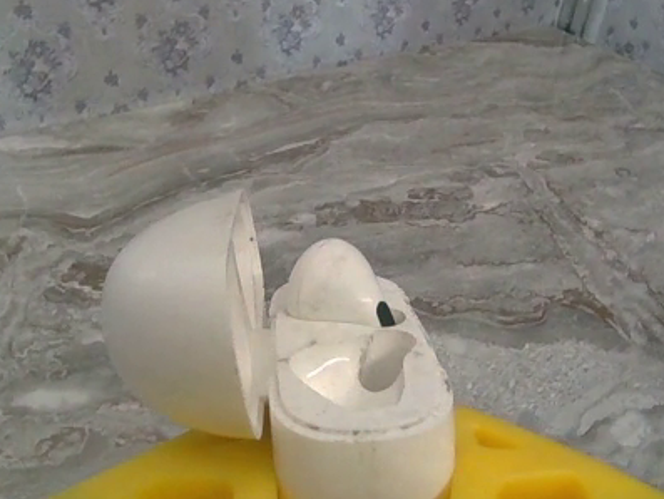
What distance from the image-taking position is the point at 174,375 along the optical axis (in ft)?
0.221

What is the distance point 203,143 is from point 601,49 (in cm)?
49.6

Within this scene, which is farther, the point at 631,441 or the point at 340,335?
the point at 631,441

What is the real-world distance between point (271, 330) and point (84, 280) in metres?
0.316

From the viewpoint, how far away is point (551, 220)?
0.454 meters

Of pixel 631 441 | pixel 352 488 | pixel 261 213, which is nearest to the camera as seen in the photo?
pixel 352 488

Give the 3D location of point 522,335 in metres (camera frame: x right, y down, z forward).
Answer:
(0.105, 0.047, 0.364)

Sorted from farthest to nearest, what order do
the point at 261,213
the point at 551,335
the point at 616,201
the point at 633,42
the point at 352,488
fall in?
the point at 633,42, the point at 616,201, the point at 261,213, the point at 551,335, the point at 352,488

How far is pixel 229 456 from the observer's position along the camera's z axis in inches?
2.95

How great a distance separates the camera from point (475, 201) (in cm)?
46.6

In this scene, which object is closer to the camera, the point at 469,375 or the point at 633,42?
the point at 469,375

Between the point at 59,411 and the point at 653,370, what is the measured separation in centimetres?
29.9

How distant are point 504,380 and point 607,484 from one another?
0.919 feet

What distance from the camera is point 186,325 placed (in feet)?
0.213

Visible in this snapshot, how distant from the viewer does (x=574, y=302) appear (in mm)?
389

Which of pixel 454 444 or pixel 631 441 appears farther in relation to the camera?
pixel 631 441

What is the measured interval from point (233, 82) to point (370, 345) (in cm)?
56.0

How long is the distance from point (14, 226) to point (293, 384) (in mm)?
383

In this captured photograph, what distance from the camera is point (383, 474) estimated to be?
6.5cm

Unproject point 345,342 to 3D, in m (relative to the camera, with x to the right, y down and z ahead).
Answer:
(0.002, 0.012, 0.083)

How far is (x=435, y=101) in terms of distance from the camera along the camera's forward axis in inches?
23.29

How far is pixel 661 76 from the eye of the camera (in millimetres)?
688

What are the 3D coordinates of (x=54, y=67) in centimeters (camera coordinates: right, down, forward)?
(-21.6, -14.1, 50.6)
